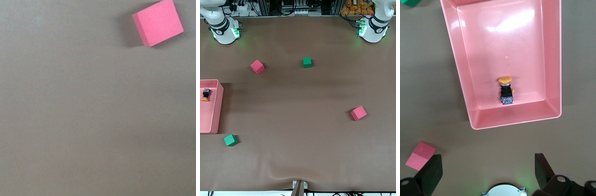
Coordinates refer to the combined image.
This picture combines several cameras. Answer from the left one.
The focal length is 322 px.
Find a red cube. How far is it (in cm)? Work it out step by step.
Location: (159, 23)
Edge pixels: (138, 31), (178, 15)
Span in the image = sqrt((178 - 138)**2 + (31 - 15)**2) = 43 px
Physical span ~ 6.7 cm
Depth = focal length * physical span / span in the image = 322 * 6.7 / 43 = 50.2 cm
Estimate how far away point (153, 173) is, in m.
0.636
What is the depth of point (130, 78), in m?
0.597
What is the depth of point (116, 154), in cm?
63.2
